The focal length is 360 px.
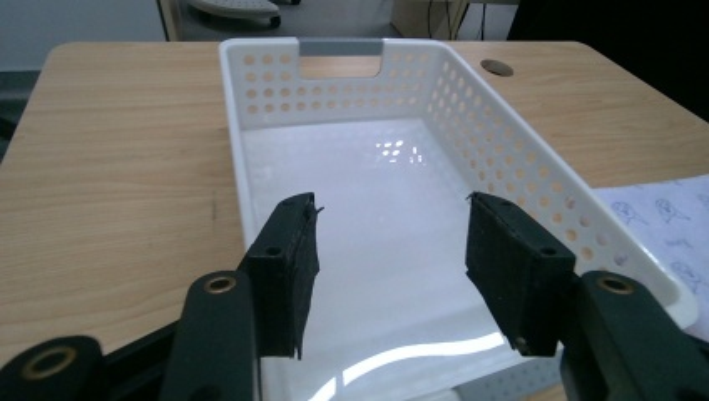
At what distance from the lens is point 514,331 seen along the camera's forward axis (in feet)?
0.253

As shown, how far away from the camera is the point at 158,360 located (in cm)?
6.3

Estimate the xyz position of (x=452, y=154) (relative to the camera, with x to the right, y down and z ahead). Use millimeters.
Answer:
(94, -45, 350)

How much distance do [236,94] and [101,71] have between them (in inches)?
7.14

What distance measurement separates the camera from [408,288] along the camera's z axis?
0.831ft

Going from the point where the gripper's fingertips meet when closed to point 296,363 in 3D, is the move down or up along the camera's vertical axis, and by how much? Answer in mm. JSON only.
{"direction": "down", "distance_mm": 87}

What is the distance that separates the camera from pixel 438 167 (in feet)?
1.131

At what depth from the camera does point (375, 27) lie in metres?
1.954

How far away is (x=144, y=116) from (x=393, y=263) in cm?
26.9

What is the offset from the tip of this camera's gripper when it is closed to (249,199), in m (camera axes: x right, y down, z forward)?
(-0.062, -0.008, 0.067)

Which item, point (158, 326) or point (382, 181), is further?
point (382, 181)

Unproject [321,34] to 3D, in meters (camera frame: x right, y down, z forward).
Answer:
(-0.165, -0.832, 1.805)

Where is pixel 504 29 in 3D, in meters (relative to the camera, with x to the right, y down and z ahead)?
(0.738, -0.849, 1.784)

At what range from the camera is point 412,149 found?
1.176 feet

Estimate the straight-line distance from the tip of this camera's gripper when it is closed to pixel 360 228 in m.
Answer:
0.170

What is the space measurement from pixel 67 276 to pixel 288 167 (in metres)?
0.170

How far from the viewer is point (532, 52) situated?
0.582 m

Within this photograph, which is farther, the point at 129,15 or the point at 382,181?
the point at 129,15

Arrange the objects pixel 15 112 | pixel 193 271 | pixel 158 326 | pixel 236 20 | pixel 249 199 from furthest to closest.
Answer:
pixel 236 20
pixel 15 112
pixel 193 271
pixel 158 326
pixel 249 199

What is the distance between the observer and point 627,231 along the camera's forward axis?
20.6 centimetres

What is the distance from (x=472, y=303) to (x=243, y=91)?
0.253 metres

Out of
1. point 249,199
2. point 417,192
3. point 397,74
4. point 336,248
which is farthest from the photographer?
point 397,74

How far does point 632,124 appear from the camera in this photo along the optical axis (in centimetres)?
46.6

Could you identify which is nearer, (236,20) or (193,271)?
(193,271)

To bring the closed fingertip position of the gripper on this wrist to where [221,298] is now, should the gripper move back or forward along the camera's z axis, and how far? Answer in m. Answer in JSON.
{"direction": "back", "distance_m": 0.052}

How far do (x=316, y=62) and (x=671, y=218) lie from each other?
1.305 ft

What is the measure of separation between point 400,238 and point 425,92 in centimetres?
17.4
